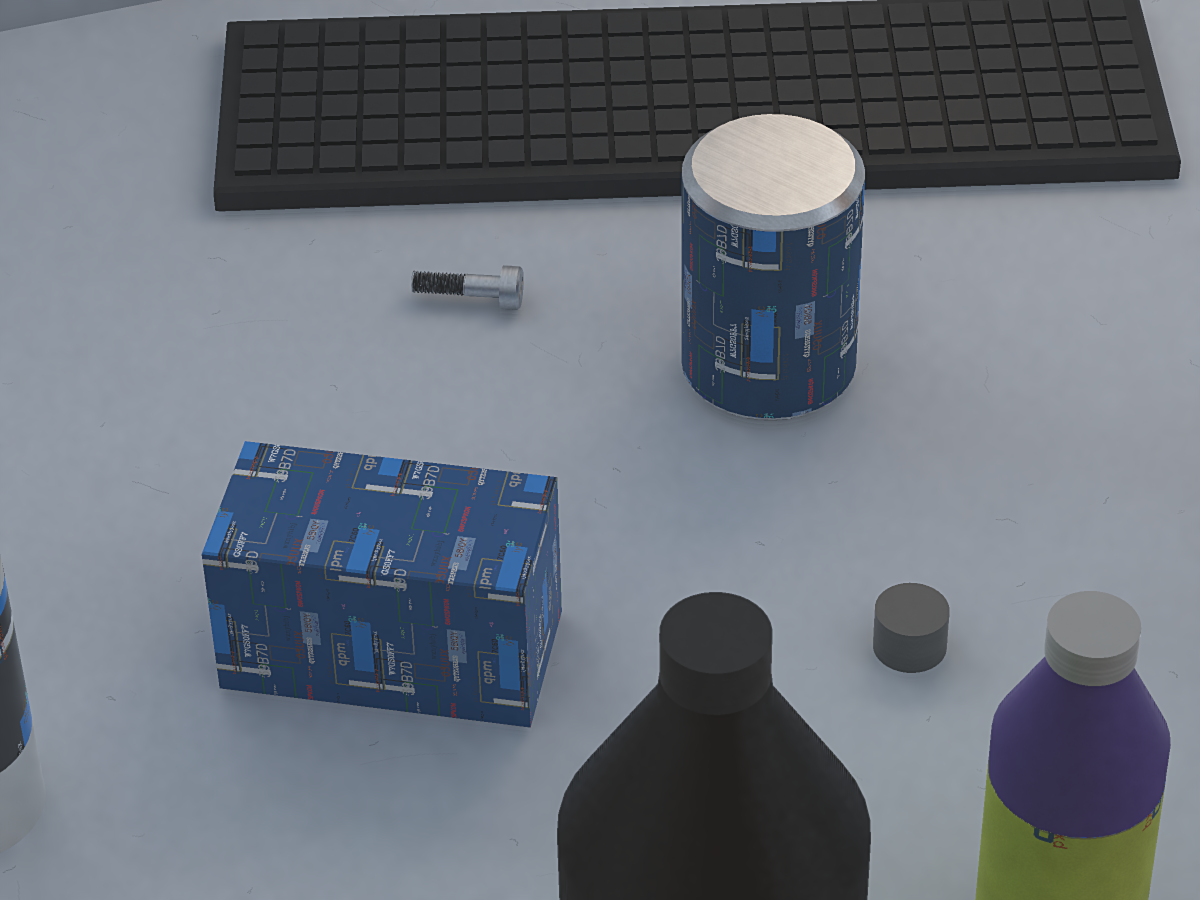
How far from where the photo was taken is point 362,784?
1.27m

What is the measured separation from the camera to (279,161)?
1.52m

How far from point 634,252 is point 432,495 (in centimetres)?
25.6

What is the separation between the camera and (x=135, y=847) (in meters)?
1.25

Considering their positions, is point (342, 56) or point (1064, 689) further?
point (342, 56)

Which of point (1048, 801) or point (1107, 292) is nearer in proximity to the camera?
point (1048, 801)

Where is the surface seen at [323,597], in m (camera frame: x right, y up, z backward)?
(-0.103, -0.055, -1.262)

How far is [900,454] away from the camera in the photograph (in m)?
1.40

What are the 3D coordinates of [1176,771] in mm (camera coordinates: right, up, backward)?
(216, -121, -1270)

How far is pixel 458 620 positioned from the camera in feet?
4.12

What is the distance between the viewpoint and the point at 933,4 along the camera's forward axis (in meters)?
1.60

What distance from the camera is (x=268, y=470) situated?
1290 millimetres

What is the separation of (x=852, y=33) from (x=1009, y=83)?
8.1 cm

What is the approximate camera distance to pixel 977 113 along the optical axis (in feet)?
5.05

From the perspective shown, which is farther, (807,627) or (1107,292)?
(1107,292)

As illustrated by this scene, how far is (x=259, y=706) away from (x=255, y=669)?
1.5cm

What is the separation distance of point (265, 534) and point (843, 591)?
236 mm
